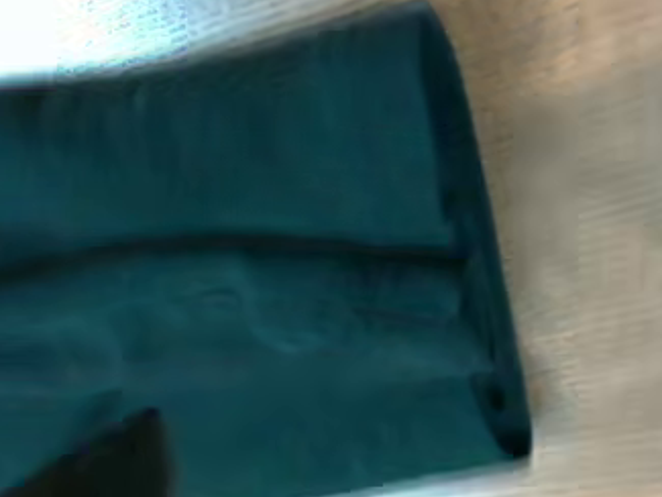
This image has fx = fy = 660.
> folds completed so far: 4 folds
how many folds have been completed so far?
4 folds have been completed so far.
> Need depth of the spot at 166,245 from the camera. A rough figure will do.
~189 mm
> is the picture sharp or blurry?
it's pretty blurry, with soft edges and little fine detail.
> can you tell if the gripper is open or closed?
no, only a dark blurry shape shows at the bottom left edge, so it isn't clear whether the gripper is open or closed.
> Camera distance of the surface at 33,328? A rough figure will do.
~210 mm
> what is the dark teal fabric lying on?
it's lying on a light tan surface that looks like a tabletop.
